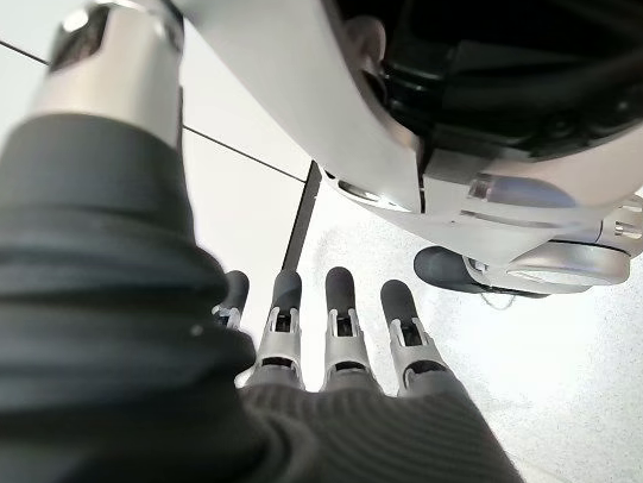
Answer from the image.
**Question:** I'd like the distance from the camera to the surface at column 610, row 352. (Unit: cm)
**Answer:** About 51.6 centimetres

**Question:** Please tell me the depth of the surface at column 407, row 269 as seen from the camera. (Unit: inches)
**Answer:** About 24.8 inches

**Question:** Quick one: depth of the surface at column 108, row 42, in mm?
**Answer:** About 65 millimetres

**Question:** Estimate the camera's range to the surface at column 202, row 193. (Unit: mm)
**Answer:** About 432 millimetres

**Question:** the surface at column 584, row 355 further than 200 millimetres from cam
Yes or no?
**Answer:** Yes

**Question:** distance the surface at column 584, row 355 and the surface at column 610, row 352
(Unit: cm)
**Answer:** About 2.8 centimetres

